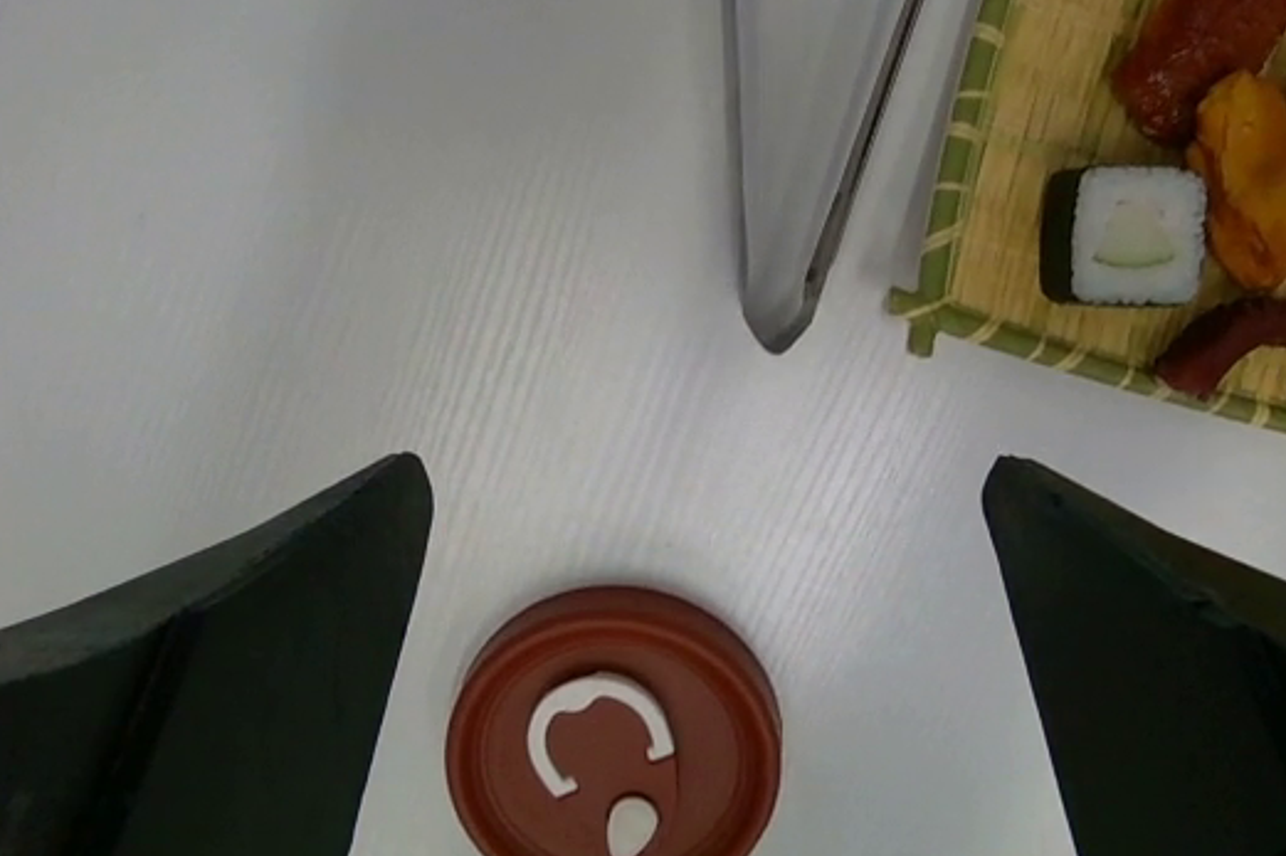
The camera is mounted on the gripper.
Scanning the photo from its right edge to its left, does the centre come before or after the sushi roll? after
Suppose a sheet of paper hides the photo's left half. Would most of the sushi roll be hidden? no
